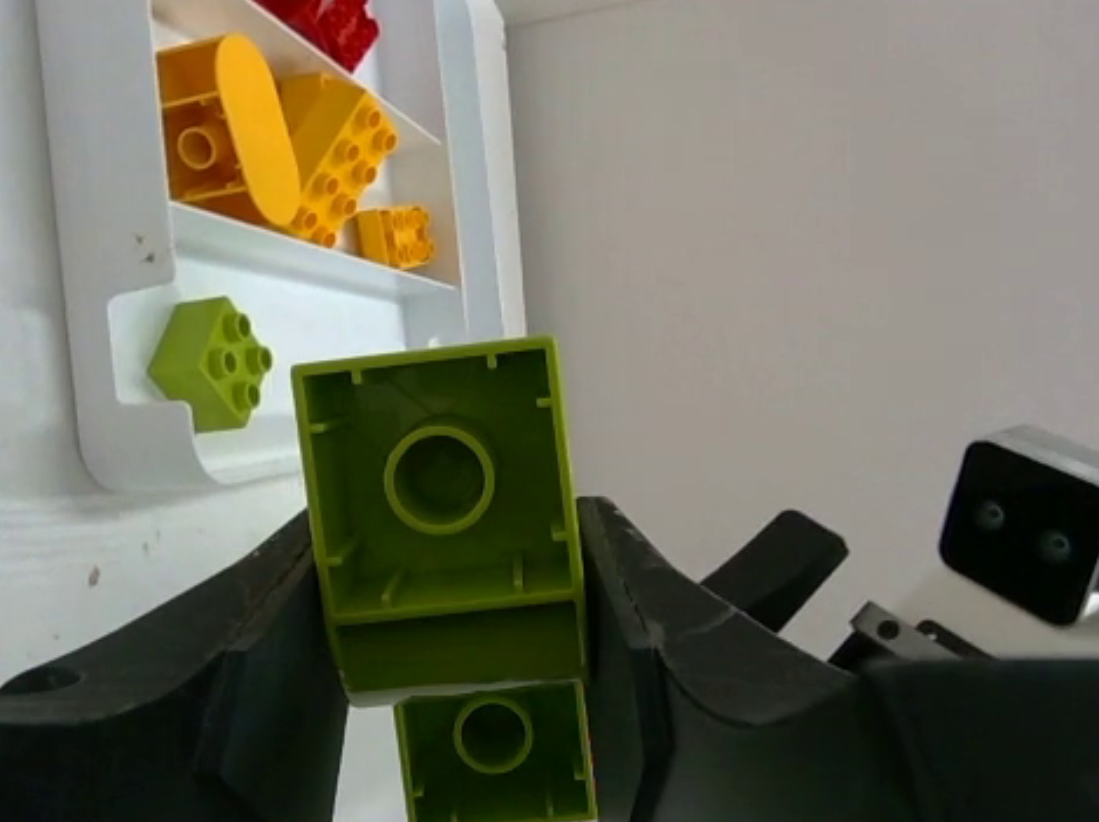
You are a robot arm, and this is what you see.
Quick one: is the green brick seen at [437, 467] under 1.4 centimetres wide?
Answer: no
